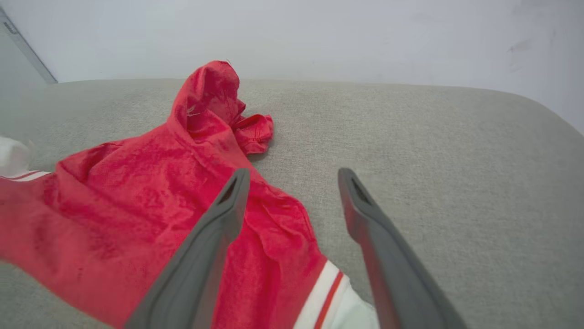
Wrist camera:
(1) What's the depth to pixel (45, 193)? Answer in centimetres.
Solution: 20.3 centimeters.
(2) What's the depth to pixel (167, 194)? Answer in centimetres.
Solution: 20.3 centimeters.
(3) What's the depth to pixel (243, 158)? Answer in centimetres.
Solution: 21.3 centimeters.
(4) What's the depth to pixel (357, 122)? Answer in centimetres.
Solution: 28.3 centimeters.
